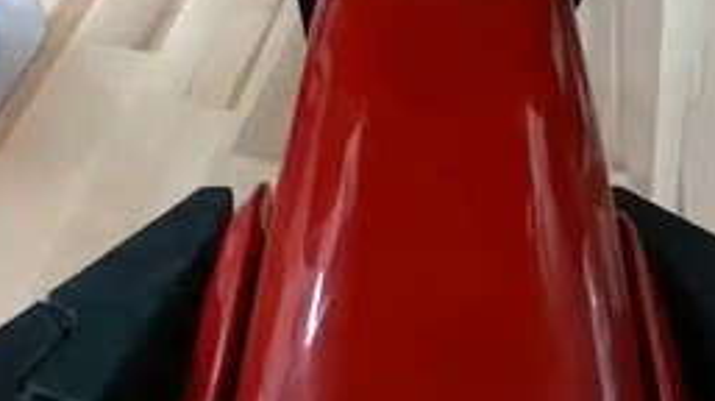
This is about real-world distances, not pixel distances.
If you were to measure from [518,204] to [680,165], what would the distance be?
322 mm

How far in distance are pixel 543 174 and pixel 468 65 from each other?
0.017m

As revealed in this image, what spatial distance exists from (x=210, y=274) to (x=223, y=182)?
0.289 metres

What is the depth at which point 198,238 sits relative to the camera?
9.3 centimetres

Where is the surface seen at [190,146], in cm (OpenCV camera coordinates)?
(-7.2, -2.4, 38.7)

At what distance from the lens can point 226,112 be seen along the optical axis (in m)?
0.397

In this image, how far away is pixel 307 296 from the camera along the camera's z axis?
79 millimetres

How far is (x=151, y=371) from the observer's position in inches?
2.94

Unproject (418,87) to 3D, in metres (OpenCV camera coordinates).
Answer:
(0.006, -0.012, 0.096)

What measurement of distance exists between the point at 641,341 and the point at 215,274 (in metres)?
0.042

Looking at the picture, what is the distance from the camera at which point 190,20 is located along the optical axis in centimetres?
42.7

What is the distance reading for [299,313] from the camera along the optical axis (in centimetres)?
7.9

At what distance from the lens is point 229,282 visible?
0.090m

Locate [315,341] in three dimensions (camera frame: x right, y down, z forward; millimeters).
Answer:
(-4, 11, 76)

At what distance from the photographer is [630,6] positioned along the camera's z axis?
436mm

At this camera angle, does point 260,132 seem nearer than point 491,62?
No

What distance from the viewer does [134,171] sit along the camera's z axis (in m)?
0.379

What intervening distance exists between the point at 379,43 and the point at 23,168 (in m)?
0.314

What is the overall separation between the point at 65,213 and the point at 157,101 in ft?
0.216
